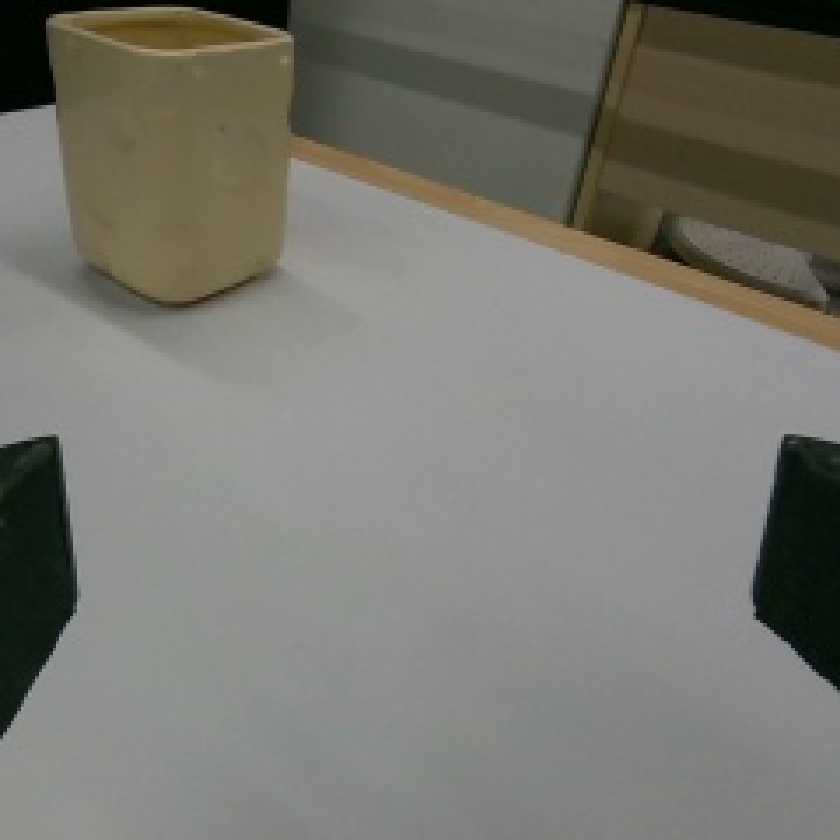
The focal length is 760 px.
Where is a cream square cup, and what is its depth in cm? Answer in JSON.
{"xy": [173, 75], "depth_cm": 28.1}
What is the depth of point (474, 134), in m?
1.553
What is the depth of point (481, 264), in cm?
41.5
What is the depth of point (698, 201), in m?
1.385
